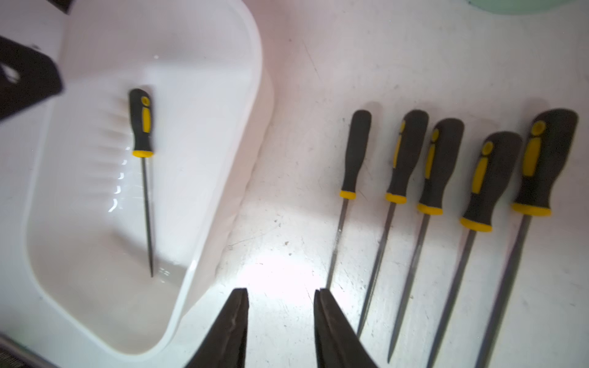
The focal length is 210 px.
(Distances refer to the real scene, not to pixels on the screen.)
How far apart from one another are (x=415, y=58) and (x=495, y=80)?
0.183ft

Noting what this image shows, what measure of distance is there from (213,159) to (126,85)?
120 mm

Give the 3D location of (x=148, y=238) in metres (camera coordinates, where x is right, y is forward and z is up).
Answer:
(-0.143, 0.215, -0.052)

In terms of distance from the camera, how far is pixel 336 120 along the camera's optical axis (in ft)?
0.57

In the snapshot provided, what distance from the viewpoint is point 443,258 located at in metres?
0.16

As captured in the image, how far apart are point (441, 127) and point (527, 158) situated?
57 mm

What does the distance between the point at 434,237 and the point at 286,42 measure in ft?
0.63

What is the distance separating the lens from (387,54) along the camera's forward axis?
0.537ft

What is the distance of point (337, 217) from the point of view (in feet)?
0.57

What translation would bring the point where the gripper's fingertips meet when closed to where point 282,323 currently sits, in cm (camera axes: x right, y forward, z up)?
(-0.3, 9.1, -6.7)

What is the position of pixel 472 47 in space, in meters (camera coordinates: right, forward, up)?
(0.137, 0.150, 0.093)

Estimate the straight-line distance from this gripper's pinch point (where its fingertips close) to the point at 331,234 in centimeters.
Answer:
8.9

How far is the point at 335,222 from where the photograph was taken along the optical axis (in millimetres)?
174

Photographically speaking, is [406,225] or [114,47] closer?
[406,225]

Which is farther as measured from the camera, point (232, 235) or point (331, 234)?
point (232, 235)

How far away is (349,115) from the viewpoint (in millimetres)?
171

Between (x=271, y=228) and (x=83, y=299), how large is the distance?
0.17 metres

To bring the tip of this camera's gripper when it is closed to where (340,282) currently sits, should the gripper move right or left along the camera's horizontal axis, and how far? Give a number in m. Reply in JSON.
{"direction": "right", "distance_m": 0.045}

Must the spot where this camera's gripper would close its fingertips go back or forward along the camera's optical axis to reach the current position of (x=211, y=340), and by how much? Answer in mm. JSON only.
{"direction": "back", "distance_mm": 30}

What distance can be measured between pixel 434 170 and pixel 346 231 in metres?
0.08

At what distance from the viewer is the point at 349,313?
0.17 meters

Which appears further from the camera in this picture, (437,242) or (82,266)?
(82,266)

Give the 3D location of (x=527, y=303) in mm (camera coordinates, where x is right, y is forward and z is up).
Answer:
(170, 144, -78)

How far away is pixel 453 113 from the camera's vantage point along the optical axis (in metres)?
0.15

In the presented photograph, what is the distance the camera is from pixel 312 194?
0.586ft
